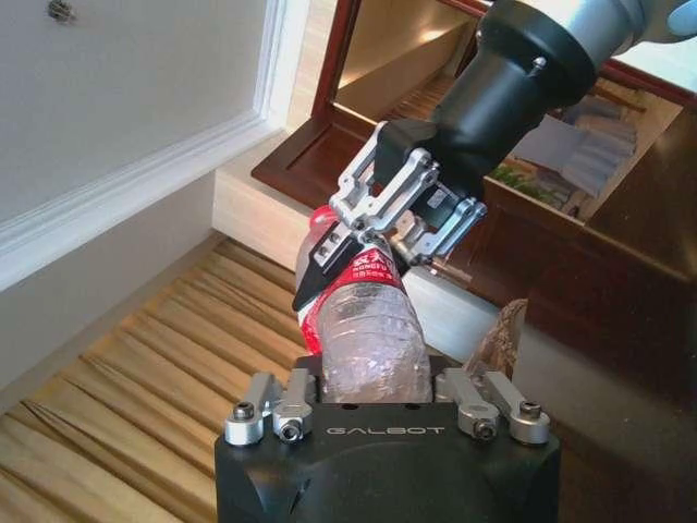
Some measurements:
The nearer to the camera, of the spot at pixel <75, 218> and the spot at pixel <58, 423>, is the spot at pixel <75, 218>.
The nearer to the camera, of the spot at pixel <110, 215> and the spot at pixel <296, 37>, is the spot at pixel <110, 215>.
From where the picture was taken, the spot at pixel <69, 434> is about 5.6 ft away.
The image puts the spot at pixel <502, 223> at a depth of 5.9 ft.
By my estimate, the spot at pixel <179, 462> is 5.7 ft from the camera.
The spot at pixel <69, 434> and the spot at pixel <58, 423> sit about 0.2 ft from each other.
